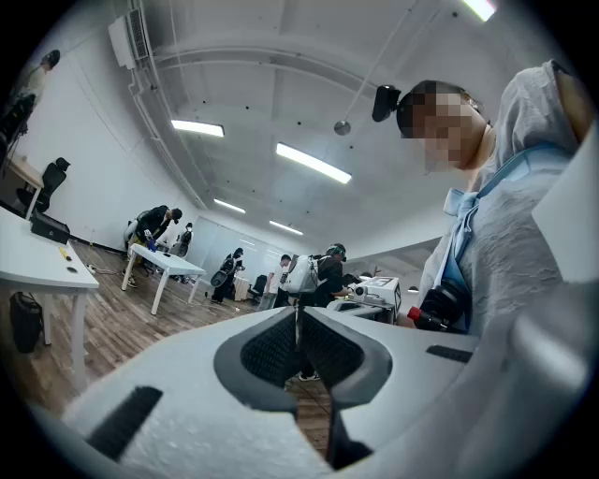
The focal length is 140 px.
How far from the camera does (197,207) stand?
511.3 centimetres

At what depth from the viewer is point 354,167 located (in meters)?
2.601

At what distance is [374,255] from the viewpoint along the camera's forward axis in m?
2.654

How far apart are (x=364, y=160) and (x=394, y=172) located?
0.645m

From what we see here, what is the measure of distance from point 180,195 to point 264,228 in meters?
3.369

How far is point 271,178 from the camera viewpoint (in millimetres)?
3742

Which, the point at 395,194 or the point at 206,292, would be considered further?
the point at 206,292

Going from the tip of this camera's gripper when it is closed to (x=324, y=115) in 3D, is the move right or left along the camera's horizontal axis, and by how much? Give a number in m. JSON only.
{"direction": "right", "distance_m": 0.410}

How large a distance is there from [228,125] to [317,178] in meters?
2.352

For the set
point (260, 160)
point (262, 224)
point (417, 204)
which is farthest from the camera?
point (262, 224)

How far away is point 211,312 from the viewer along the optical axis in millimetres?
2356

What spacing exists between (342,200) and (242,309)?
154.80 inches

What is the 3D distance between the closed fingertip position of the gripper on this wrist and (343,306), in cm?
15.4

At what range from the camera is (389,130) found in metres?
1.689

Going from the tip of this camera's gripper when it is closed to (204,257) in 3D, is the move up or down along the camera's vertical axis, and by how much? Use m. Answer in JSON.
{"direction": "down", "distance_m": 0.715}

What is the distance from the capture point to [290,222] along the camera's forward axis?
5.809m

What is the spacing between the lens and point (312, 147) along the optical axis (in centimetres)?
249.9

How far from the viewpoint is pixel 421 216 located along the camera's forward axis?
70.68 inches

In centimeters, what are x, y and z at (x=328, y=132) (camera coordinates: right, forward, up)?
(51.6, 211.1, 183.7)

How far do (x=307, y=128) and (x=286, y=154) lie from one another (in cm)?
88.5

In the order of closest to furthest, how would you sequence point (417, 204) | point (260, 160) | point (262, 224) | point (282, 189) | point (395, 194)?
point (417, 204), point (395, 194), point (260, 160), point (282, 189), point (262, 224)

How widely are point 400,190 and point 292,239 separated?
420.9cm

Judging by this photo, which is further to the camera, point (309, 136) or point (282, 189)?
point (282, 189)

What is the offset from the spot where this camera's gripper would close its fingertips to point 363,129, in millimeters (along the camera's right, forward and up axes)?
(1051, 1743, 1811)

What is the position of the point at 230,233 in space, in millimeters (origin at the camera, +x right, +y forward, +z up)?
(-2683, 5302, 161)

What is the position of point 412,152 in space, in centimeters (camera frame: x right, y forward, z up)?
(194.9, 182.1, 145.1)

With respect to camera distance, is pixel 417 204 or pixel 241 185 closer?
pixel 417 204
